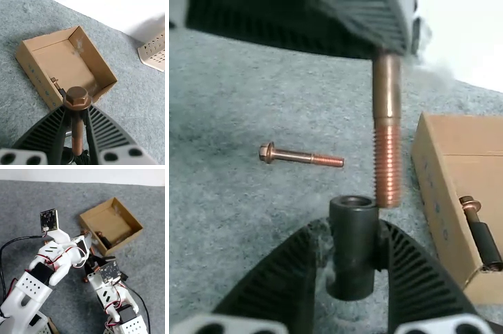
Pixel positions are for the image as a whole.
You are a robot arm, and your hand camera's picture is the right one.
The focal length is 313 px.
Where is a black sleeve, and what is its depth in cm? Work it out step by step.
Pixel: (353, 240)
Edge pixels: (351, 300), (354, 195)
Apparent span = sqrt((354 - 351)^2 + (300 - 195)^2) = 105 px
True span: about 3.8 cm
Distance = focal length * true span / apparent span = 313 * 3.8 / 105 = 11.3 cm
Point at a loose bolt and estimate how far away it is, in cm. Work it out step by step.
Pixel: (301, 155)
Edge pixels: (259, 152), (338, 156)
Apparent span = sqrt((338 - 259)^2 + (156 - 152)^2) = 79 px
True span: about 7.0 cm
Distance = focal length * true span / apparent span = 313 * 7.0 / 79 = 27.7 cm
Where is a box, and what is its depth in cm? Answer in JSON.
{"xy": [436, 188], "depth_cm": 24.0}
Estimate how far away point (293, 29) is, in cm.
10.0
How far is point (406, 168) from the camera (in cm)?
30.4
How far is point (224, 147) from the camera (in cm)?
29.4
